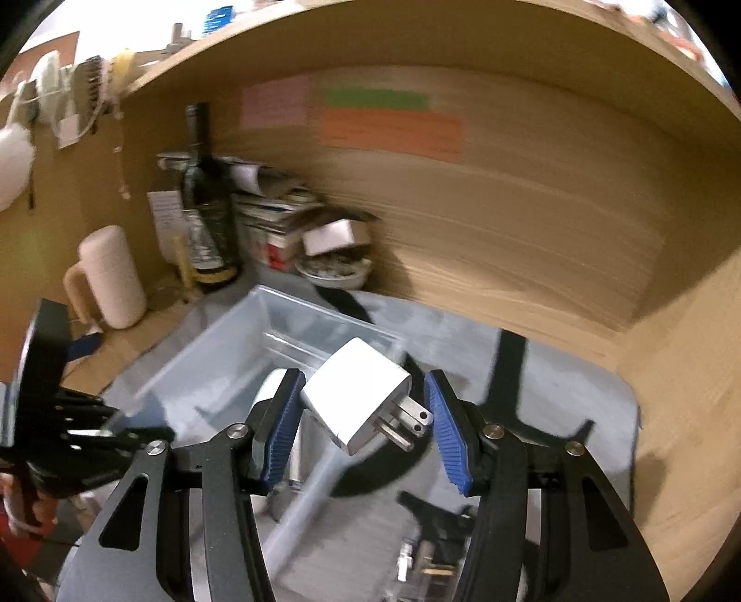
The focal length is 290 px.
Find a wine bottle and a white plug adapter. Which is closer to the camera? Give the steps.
Wine bottle: at (207, 201), depth ≈ 30.0 cm
White plug adapter: at (359, 391), depth ≈ 10.3 cm
Compare the depths: 10.3 < 30.0
Closer: white plug adapter
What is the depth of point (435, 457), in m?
0.225
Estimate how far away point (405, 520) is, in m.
0.178
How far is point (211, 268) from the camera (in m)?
0.345
